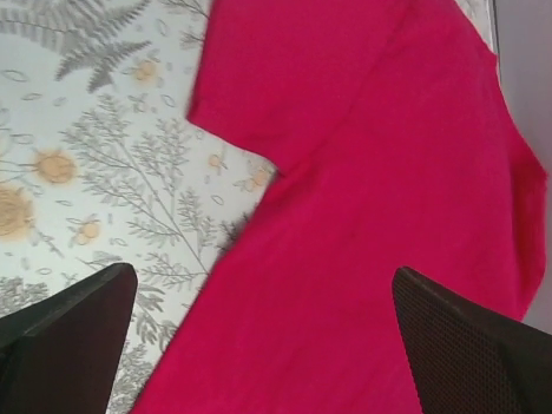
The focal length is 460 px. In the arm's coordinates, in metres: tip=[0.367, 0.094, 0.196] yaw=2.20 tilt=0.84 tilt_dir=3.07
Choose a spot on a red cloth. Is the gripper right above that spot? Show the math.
Red cloth: pixel (346, 71)
Spot straight below the gripper: (97, 182)
Offset right in the picture ≈ 0.199 m
Offset up in the picture ≈ 0.071 m
Picture right, in the arm's axes = (cos(yaw), sin(yaw)) = (cos(2.20), sin(2.20)) = (-0.589, 0.808)
Picture up, in the arm's axes = (-sin(yaw), cos(yaw)) = (-0.808, -0.589)
Move = offset right × picture right + offset up × picture up = 0.199 × (-0.589, 0.808) + 0.071 × (-0.808, -0.589) = (-0.175, 0.119) m
Goal = tip + move = (0.367, 0.094) + (-0.175, 0.119) = (0.192, 0.213) m
Distance to move = √((-0.175)² + 0.119²) = 0.212 m
Lined up (within 0.02 m)? 0.212 ≥ 0.02, so no
